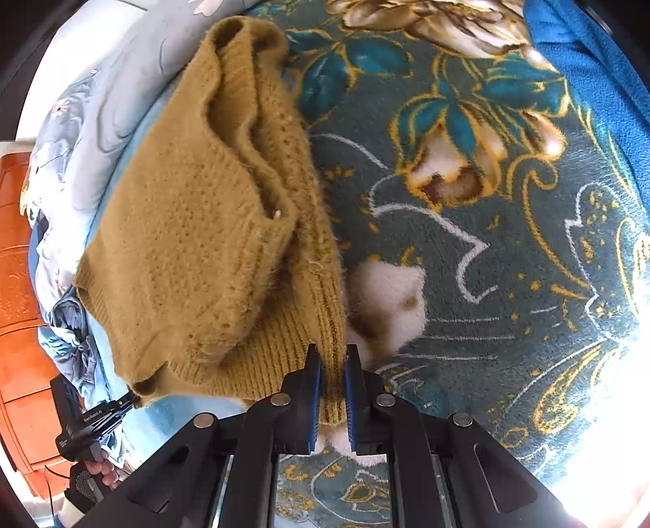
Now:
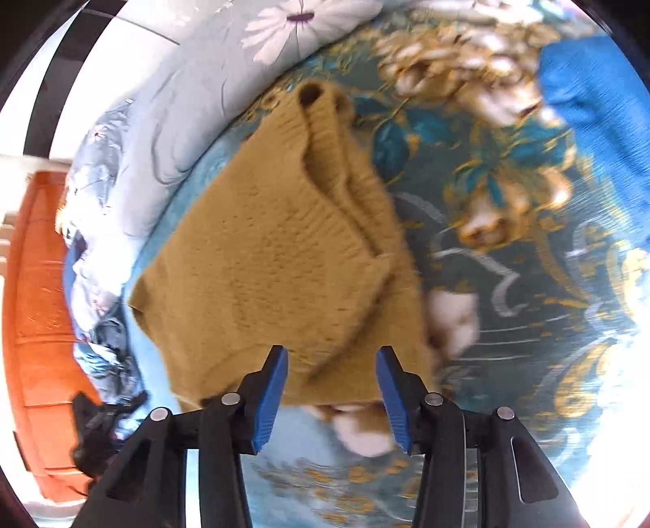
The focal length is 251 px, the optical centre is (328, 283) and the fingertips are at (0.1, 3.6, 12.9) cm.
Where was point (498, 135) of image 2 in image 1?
[470, 67]
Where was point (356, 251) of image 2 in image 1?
[248, 210]
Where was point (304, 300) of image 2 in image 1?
[205, 275]
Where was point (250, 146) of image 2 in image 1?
[173, 100]
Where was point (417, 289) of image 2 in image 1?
[335, 260]
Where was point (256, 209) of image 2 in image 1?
[171, 169]
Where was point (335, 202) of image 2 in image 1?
[233, 149]
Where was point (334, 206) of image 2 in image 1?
[231, 155]
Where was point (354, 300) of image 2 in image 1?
[242, 277]
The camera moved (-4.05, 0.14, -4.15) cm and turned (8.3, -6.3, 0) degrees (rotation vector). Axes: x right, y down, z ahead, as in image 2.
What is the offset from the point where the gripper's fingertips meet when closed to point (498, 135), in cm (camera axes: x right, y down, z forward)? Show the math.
Same point in image 1: (470, 67)
Lens distortion: too large to triangulate
Estimated depth ≈ 13.8 cm
Right of the camera ≈ 13.5 cm
Down from the camera ≈ -11.8 cm
Offset = (right, down, depth) - fingertips = (13.5, -11.8, 13.8) - (0.1, 3.6, 12.9) = (13.4, -15.4, 0.9) cm
Is that point where the fingertips would close? no
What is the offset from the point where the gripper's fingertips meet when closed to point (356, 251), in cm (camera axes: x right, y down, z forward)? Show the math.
Same point in image 1: (248, 210)
Lens distortion: small
Without the rotation = (248, 210) rotated by (-8.3, 6.3, 0) degrees = (279, 250)
Parallax in x = 279 - 356 = -77 px
Pixels from centre = 279 - 328 = -49 px
Depth = (focal length × move right - pixels from centre × move ahead) / parallax = (251 × (-4.05) - (-49) × (-4.15)) / (-77) = (-1016.55 - 203.35) / (-77) = -1219.9 / (-77) = 15.8 cm
Right of the camera = (x - centre x) × depth / focal length = (356 - 328) × 15.8 / 251 = 1.8 cm
Down from the camera = (y - centre y) × depth / focal length = (251 - 283) × 15.8 / 251 = -2.0 cm
Offset = (right, down, depth) - fingertips = (1.8, -2.0, 15.8) - (0.1, 3.6, 12.9) = (1.7, -5.6, 2.9) cm
Is that point where the fingertips would close? no
